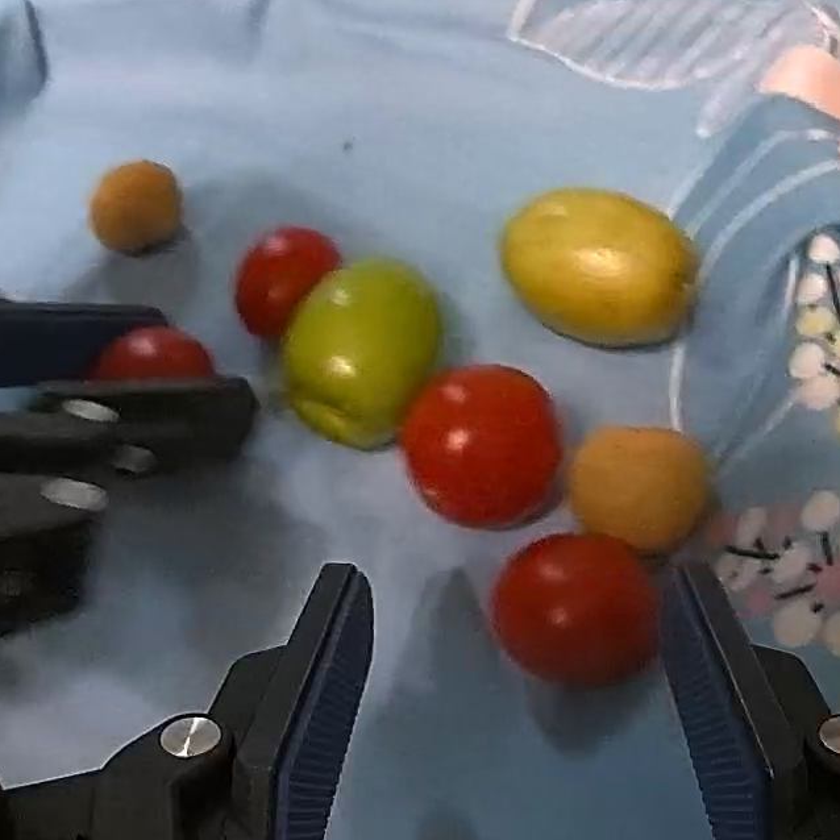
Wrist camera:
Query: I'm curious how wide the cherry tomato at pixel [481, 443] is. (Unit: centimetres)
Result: 3.0 centimetres
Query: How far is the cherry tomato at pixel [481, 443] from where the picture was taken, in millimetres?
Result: 147 millimetres
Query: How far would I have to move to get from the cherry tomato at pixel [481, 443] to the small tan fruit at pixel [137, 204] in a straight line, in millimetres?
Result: 120 millimetres
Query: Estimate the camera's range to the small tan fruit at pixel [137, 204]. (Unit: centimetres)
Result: 19.5 centimetres
